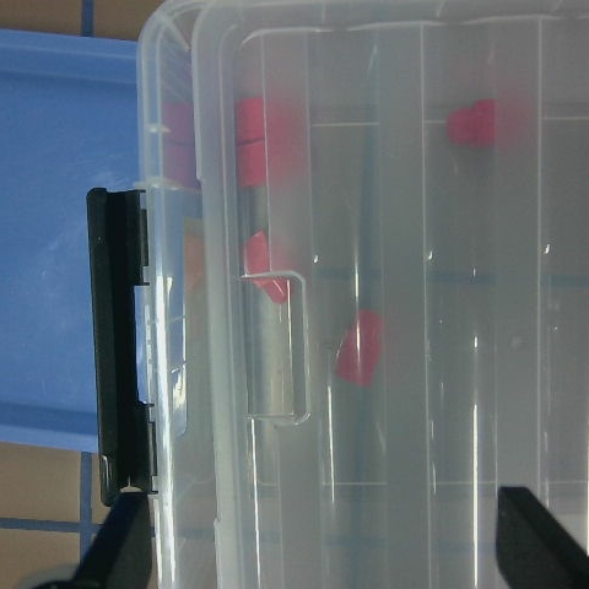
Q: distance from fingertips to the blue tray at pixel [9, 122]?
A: 443 millimetres in a straight line.
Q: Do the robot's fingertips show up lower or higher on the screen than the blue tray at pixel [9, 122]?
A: The robot's fingertips are lower in the image.
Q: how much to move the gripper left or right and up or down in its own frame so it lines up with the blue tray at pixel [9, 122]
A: The gripper should go 236 millimetres left and 170 millimetres up.
